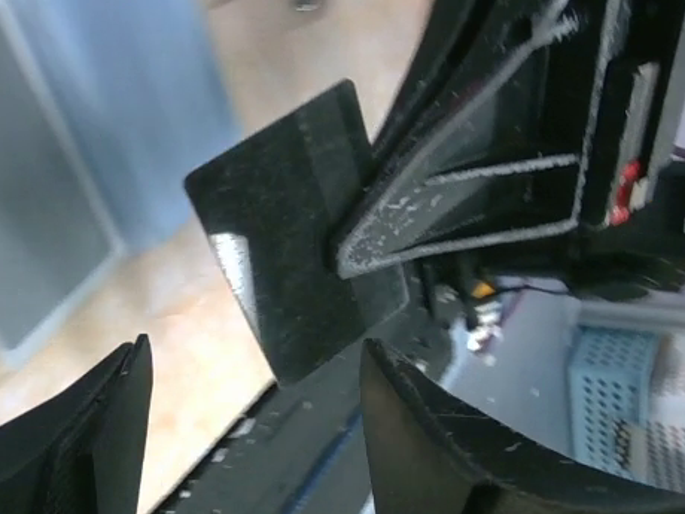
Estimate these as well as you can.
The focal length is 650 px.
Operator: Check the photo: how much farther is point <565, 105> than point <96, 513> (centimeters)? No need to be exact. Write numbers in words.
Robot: eleven centimetres
